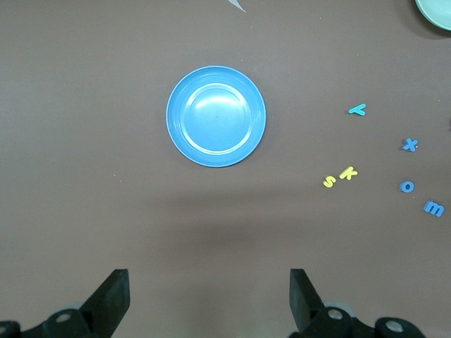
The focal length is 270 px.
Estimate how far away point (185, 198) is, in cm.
59.0
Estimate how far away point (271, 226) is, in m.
0.596
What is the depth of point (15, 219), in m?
0.606
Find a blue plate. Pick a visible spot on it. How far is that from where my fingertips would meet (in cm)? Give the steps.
Where the fingertips would meet: at (210, 275), depth ~ 16.4 cm
Blue plate: at (215, 112), depth ~ 55.6 cm
Forward = object depth - fingertip depth = 55.6 - 16.4 = 39.2 cm
Right of the fingertips ~ -1.5 cm
Down from the fingertips ~ -18.4 cm
Distance = sqrt(forward**2 + right**2 + down**2) = sqrt(39.2**2 + (-1.5)**2 + (-18.4)**2) = 43.3 cm
